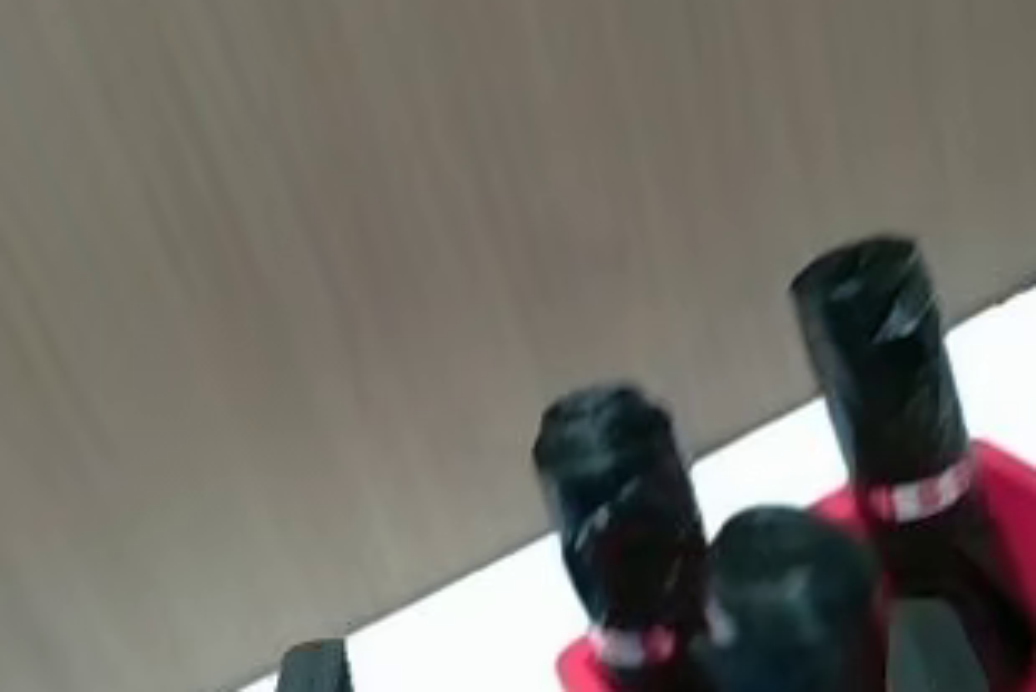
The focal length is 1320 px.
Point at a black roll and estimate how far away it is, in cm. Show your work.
Location: (870, 309)
Opposite edges: (856, 497), (967, 460)
Size in pixels = √((967 - 856)² + (497 - 460)²) = 117 px
Physical size ≈ 3.6 cm
Distance = focal length · physical size / size in pixels = 1320 · 3.6 / 117 = 40.6 cm
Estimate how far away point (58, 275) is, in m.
0.47
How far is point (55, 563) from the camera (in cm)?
50.0
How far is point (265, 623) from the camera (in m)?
0.55
